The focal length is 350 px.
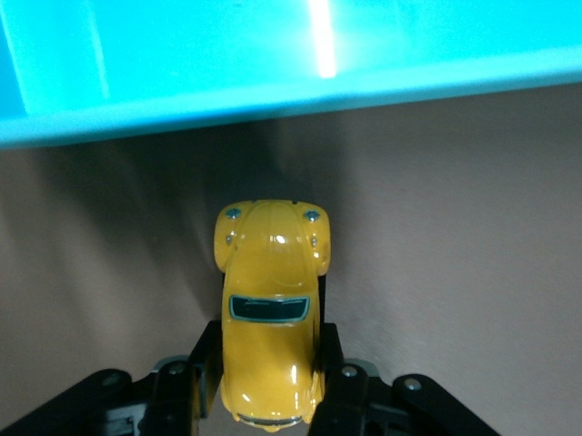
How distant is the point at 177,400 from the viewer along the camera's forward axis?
0.095 meters

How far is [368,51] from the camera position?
150mm

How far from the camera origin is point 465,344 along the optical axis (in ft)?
0.574

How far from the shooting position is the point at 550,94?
0.496 feet

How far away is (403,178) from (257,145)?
0.218 ft

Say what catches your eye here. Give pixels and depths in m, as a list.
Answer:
- car [274,291]: 0.137 m

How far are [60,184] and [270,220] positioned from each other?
9.9 centimetres

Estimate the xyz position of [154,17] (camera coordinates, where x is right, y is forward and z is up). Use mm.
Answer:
(-58, 146, 86)

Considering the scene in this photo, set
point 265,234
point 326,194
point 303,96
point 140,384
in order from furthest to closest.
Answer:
point 326,194, point 265,234, point 140,384, point 303,96

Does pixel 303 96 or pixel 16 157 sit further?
pixel 16 157

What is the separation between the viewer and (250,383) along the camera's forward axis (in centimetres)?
13.6

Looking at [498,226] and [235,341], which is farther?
[498,226]

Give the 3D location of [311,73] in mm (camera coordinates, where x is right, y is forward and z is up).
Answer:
(8, 152, 64)

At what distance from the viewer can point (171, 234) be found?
0.163 m

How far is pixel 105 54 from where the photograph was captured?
5.85 inches

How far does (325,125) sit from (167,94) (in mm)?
70

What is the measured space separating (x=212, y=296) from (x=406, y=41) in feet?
0.473

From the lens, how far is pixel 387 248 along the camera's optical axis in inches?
6.48
